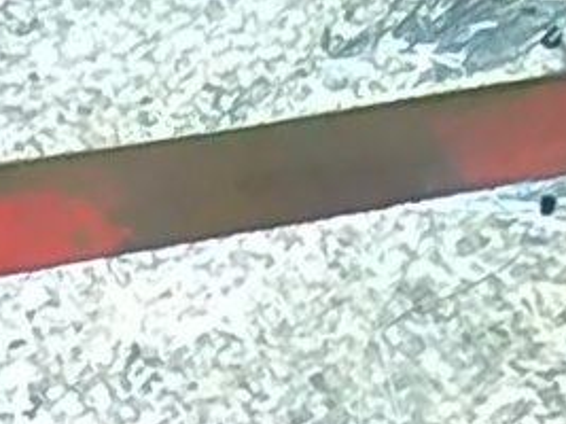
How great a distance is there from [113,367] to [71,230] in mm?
51

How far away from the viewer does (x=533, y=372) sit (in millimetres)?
405

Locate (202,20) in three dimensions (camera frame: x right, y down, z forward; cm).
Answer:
(-3.3, -7.6, 51.8)

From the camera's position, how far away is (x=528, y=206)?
0.46 m

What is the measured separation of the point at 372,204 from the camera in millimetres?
452

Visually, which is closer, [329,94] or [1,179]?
[1,179]

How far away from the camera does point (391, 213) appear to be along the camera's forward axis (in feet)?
1.48

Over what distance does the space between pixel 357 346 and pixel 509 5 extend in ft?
0.65

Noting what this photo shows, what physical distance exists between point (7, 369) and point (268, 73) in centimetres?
16.9

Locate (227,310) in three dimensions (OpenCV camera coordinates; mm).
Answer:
(-18, 32, 411)

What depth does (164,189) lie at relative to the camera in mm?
426

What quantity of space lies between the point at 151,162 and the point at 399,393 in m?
0.11

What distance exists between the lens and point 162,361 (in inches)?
15.55

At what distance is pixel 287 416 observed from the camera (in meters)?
0.39

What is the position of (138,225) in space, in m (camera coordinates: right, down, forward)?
(-0.048, 0.005, 0.425)

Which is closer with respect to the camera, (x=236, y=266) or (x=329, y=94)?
(x=236, y=266)

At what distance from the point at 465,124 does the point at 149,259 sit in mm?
123

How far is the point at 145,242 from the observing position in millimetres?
427

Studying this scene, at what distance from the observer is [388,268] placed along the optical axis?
431 millimetres

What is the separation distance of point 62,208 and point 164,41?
116mm
